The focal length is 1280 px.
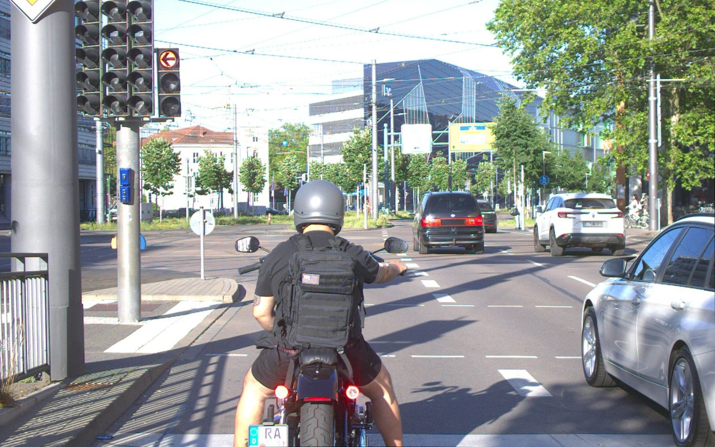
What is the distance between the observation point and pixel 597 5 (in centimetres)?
6179

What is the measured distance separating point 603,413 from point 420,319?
22.8 ft

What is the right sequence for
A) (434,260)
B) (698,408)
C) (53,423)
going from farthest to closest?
(434,260) → (53,423) → (698,408)

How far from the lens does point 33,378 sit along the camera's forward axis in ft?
28.8

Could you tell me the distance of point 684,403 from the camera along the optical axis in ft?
26.5

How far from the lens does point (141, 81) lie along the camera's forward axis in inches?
581

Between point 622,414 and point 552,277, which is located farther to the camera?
point 552,277

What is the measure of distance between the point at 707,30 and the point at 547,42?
28.5 ft

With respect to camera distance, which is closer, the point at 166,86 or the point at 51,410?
the point at 51,410

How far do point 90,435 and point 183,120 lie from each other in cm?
782

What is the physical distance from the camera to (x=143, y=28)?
48.9ft

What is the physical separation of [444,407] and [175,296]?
9.36 metres

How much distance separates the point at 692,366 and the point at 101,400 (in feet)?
13.1

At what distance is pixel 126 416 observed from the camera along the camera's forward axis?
882cm

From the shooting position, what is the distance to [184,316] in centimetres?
1599

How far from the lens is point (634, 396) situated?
987 centimetres

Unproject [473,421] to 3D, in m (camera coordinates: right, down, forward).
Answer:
(0.83, 1.40, 8.90)

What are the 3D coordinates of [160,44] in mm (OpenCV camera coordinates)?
(-2266, -2010, 14845)

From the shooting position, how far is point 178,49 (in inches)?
586

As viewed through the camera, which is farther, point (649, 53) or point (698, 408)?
point (649, 53)

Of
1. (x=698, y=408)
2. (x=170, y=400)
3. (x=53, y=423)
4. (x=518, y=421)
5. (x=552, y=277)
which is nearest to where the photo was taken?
(x=698, y=408)

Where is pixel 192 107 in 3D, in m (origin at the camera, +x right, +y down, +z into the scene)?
(-1.90, -1.29, 14.91)

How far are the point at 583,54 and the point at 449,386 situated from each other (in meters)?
58.2
